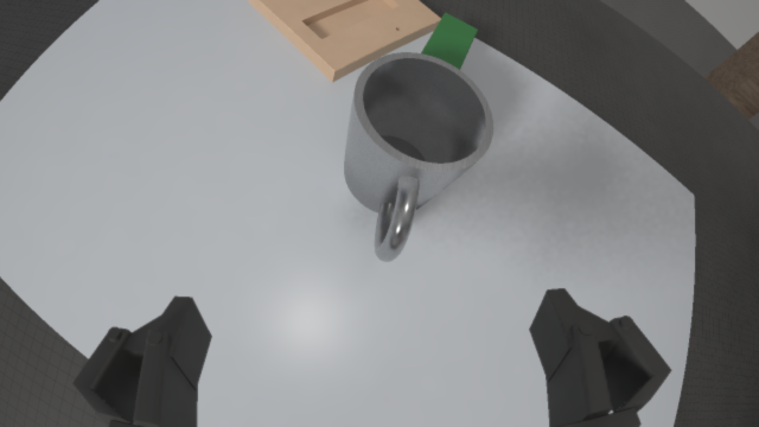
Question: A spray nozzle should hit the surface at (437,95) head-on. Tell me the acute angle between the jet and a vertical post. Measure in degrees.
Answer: 85

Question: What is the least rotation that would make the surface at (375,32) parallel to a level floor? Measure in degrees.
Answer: 0

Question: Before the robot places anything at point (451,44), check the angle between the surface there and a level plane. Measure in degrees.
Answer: 0

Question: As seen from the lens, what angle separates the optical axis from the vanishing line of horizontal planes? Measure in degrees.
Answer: 65

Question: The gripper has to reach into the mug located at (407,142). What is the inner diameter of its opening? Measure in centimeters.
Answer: 6.5

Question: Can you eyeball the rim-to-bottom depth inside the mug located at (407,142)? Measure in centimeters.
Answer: 7.0

